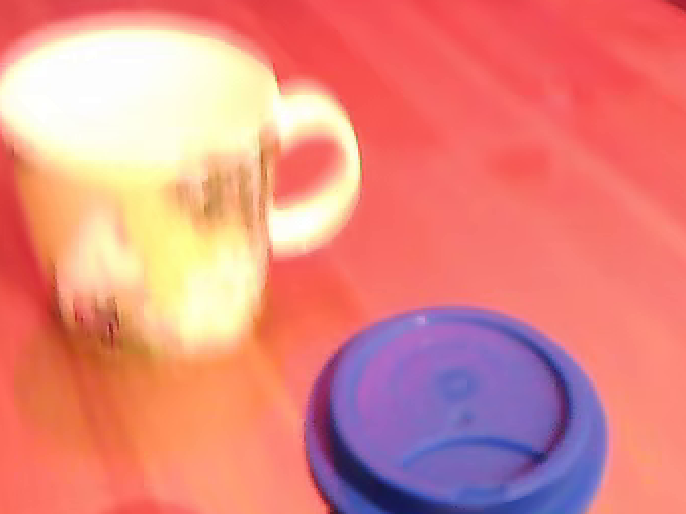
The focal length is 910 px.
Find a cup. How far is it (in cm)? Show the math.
Location: (148, 124)
Endpoints: (26, 220), (350, 124)
Size in pixels = √((350 − 26)² + (220 − 124)²) = 338 px
Real size ≈ 10.7 cm
Depth = focal length × real size ÷ size in pixels = 910 × 10.7 ÷ 338 = 28.8 cm
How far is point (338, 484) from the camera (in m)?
0.099
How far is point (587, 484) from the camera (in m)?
0.101
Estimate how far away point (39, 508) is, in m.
0.254
